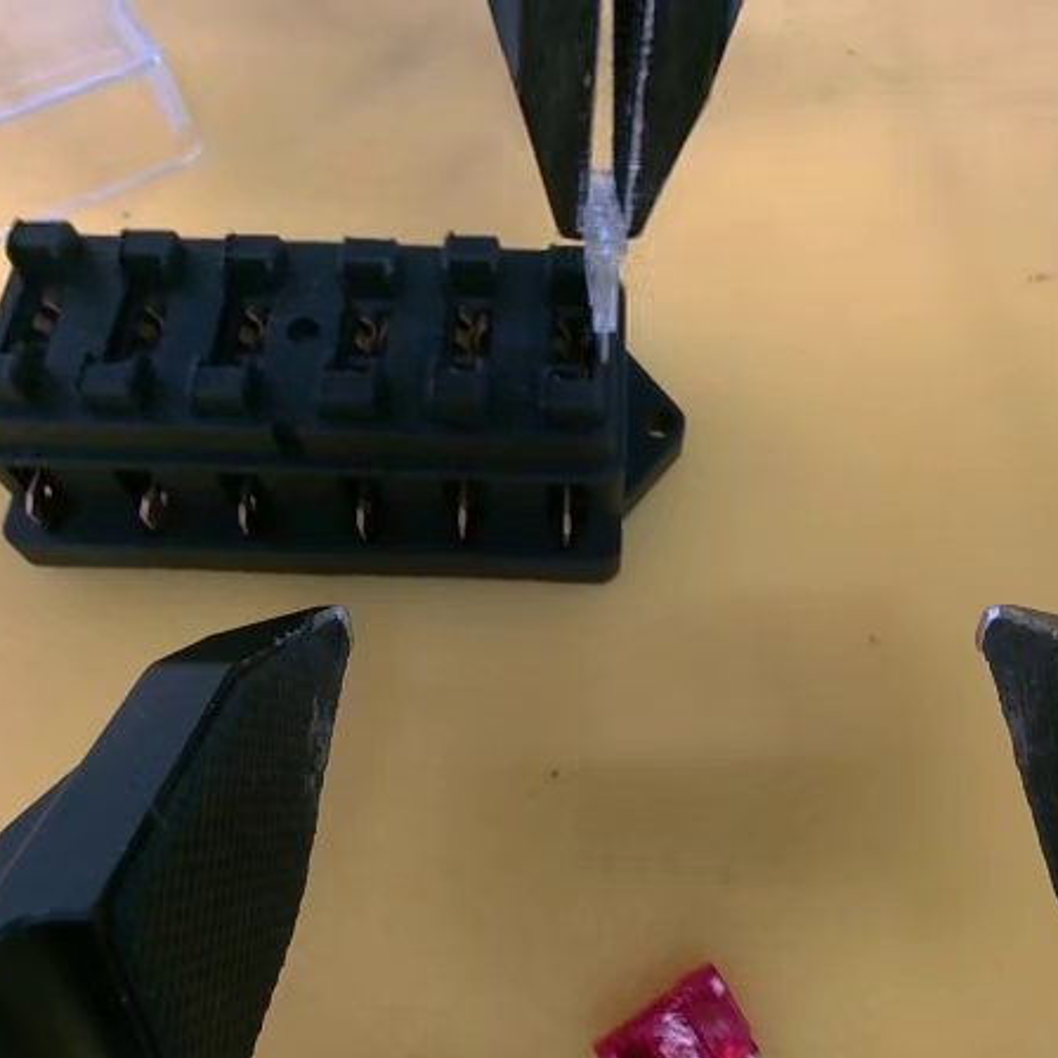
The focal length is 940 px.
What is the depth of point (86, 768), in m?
0.065
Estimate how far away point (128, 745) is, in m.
0.067
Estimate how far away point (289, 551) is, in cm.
13.2
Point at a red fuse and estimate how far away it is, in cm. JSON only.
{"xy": [690, 1049], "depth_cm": 10.4}
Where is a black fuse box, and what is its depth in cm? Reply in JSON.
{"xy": [239, 402], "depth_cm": 11.6}
